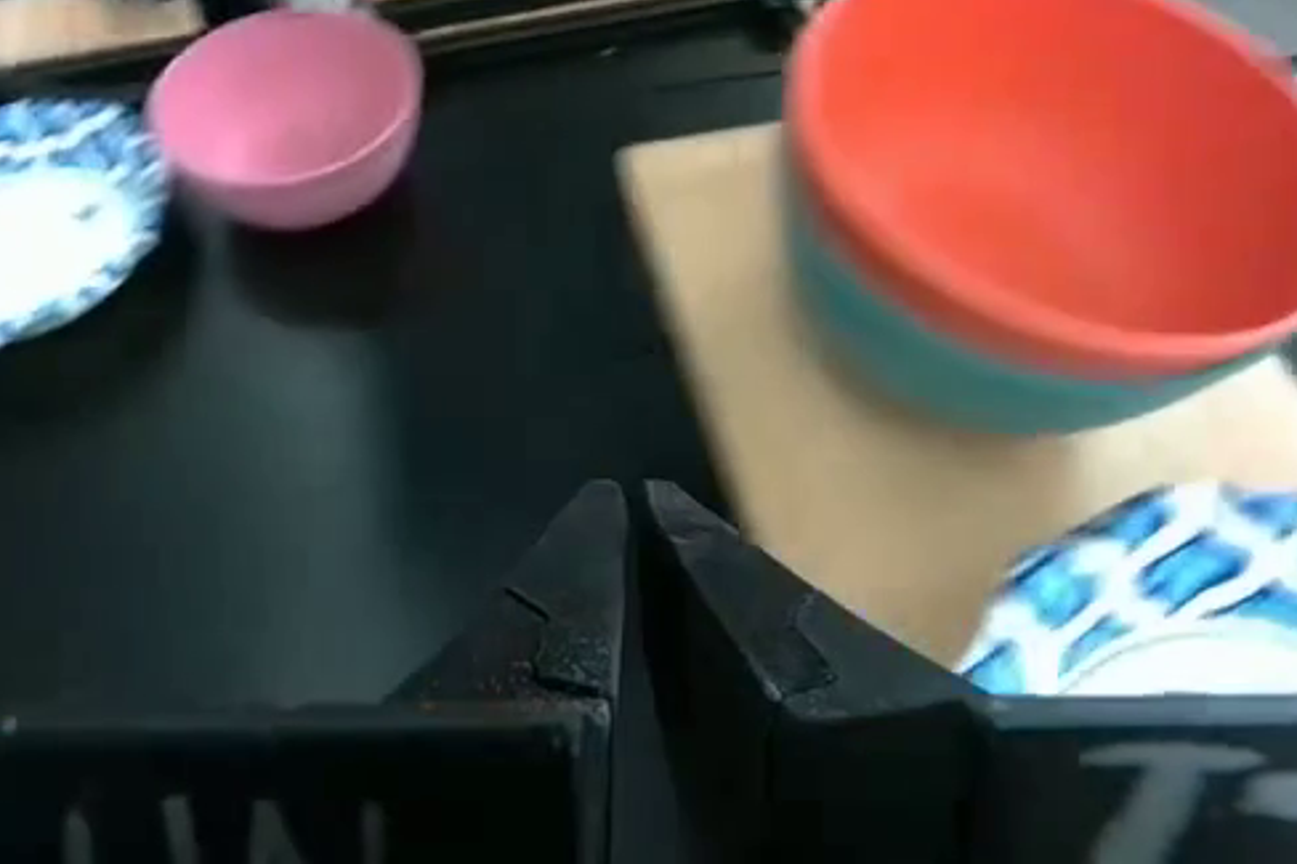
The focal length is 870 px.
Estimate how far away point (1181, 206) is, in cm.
26.0
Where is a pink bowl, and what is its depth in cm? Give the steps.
Location: (283, 110)
Opposite edges: (147, 115), (415, 125)
Span in the image = sqrt((415 - 147)^2 + (125 - 115)^2) = 268 px
Real span ≈ 15.1 cm
Depth = focal length * real span / span in the image = 870 * 15.1 / 268 = 49.0 cm
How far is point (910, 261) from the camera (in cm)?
21.1
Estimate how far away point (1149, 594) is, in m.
0.210
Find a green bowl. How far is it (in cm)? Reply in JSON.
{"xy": [974, 389], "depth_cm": 23.1}
